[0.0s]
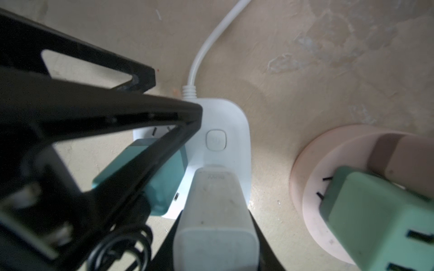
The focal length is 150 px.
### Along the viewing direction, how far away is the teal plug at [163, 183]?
Estimated at 82 millimetres.

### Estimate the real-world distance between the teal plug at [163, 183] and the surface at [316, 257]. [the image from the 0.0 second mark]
approx 177 millimetres

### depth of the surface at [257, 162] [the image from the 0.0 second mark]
Its depth is about 146 millimetres.

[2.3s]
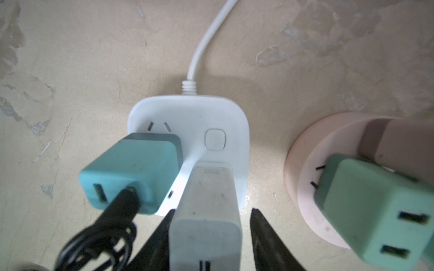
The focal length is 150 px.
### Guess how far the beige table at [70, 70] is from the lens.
The camera is 147 millimetres from the beige table at [70, 70].

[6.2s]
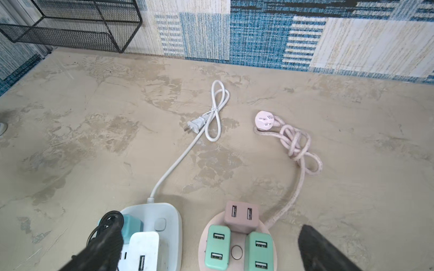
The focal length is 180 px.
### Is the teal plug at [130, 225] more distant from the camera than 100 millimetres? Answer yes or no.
yes

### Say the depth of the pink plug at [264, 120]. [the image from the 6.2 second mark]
Around 347 millimetres.

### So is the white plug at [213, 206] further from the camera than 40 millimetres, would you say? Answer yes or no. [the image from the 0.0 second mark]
yes

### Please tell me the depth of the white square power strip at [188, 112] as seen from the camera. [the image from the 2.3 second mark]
The depth is 114 millimetres.

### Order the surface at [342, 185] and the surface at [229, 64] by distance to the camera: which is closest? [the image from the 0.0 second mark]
the surface at [342, 185]

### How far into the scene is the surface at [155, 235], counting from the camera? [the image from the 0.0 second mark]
Somewhere near 180 millimetres.

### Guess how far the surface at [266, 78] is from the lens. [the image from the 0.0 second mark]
Roughly 132 millimetres from the viewpoint.

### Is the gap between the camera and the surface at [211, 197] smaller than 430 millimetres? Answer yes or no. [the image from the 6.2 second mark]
yes

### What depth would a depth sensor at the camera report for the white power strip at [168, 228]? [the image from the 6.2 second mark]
Roughly 254 millimetres.

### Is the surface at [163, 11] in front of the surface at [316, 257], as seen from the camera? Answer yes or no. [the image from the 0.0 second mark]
yes

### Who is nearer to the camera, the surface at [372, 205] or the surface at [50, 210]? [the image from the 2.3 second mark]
Looks like the surface at [372, 205].

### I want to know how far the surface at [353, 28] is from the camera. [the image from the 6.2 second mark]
The camera is 400 millimetres from the surface at [353, 28].

